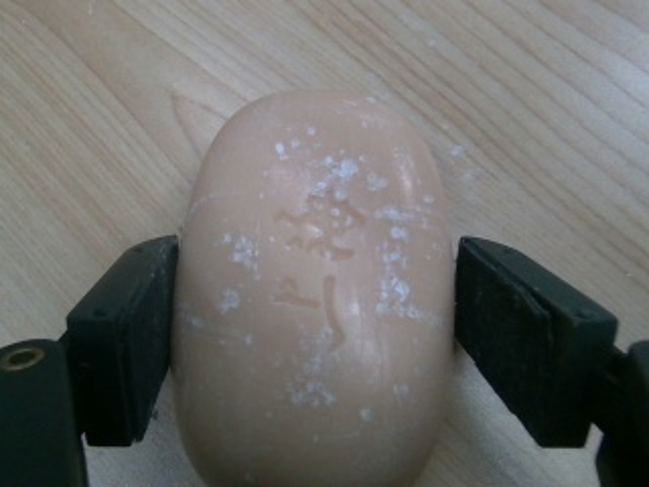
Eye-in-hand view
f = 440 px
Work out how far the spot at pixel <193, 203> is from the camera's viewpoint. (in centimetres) 8.0 centimetres
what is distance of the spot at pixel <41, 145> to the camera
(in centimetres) 11.5 centimetres
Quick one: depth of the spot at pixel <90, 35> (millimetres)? 125 millimetres
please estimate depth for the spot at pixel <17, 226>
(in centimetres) 10.8 centimetres
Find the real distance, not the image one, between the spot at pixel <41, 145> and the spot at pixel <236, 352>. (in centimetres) 9.1 centimetres
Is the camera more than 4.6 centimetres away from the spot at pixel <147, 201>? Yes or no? yes
